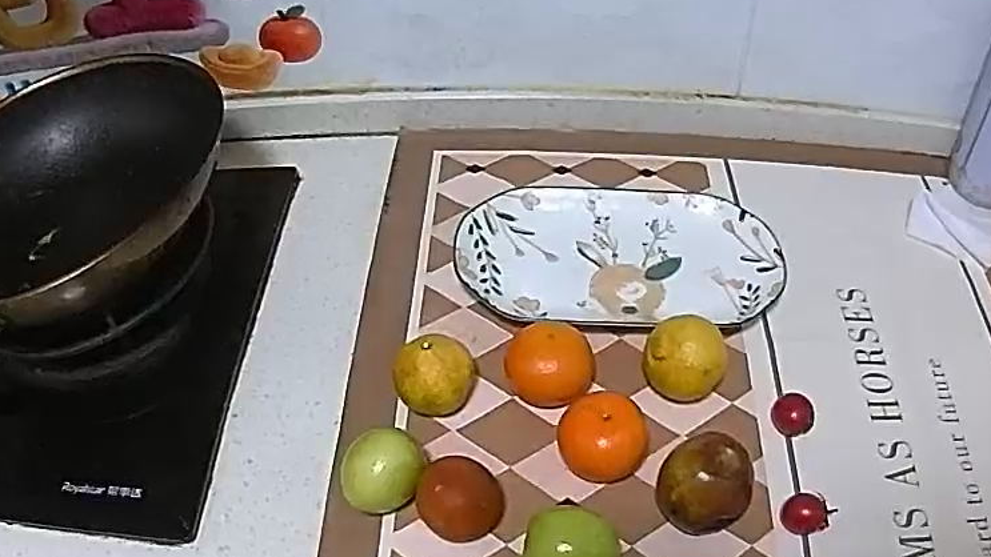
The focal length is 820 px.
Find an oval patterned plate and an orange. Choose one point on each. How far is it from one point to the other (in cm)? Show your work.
Oval patterned plate: at (620, 259), depth ≈ 67.8 cm
Orange: at (603, 435), depth ≈ 52.8 cm
Gap in the image plane ≈ 14.0 cm
Depth gap = 67.8 − 52.8 = 15.0 cm
Total distance = √(gap in the image plane² + depth gap²) = √(14.0² + 15.0²) = 20.5 cm
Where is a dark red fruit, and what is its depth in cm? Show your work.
Pixel: (460, 495)
Edge pixels: (421, 481), (501, 521)
Span in pixels = √((501 − 421)² + (521 − 481)²) = 89 px
Physical span ≈ 5.9 cm
Depth = focal length × physical span / span in pixels = 820 × 5.9 / 89 = 54.4 cm
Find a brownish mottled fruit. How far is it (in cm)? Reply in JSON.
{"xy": [703, 481], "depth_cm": 49.4}
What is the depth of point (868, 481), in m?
0.542
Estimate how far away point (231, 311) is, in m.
0.663
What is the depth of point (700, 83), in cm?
75.4
